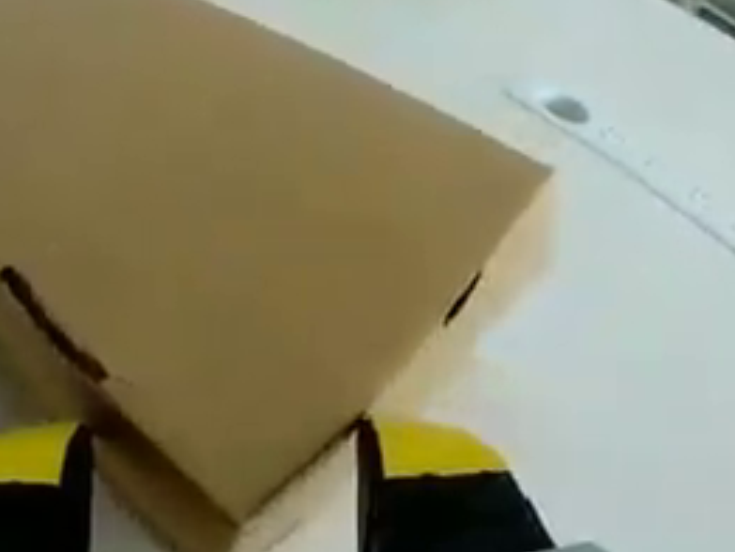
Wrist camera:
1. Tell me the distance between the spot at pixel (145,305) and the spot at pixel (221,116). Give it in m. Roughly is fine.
0.08
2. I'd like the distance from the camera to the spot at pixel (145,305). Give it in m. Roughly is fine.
0.12
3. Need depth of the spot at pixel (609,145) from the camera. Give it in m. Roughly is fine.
0.41
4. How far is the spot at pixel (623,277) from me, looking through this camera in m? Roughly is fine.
0.31
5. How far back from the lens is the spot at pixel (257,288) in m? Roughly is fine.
0.13
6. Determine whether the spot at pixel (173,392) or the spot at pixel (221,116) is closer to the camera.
spot at pixel (173,392)
